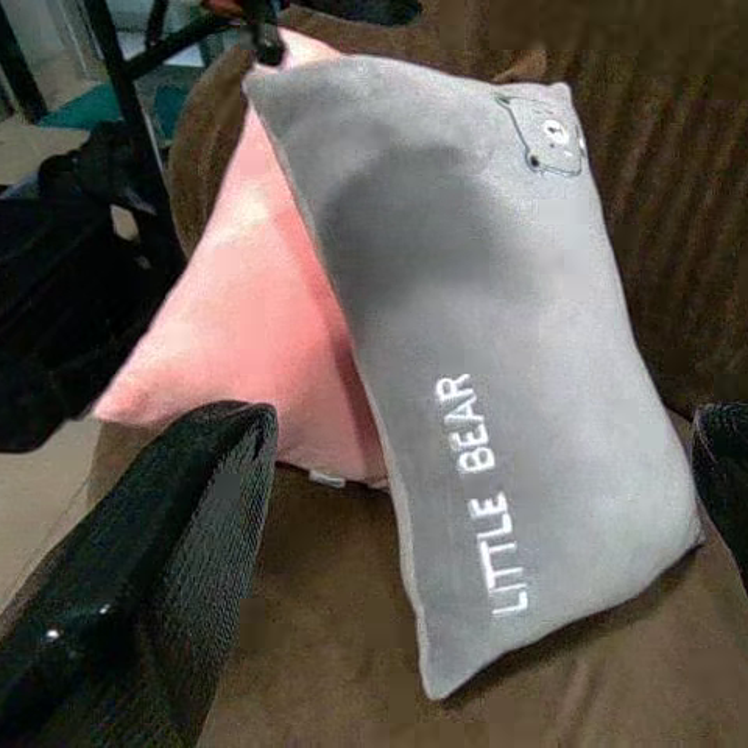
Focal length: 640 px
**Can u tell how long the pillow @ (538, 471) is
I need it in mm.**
316 millimeters

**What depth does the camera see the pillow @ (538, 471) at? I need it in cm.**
33.0 centimeters

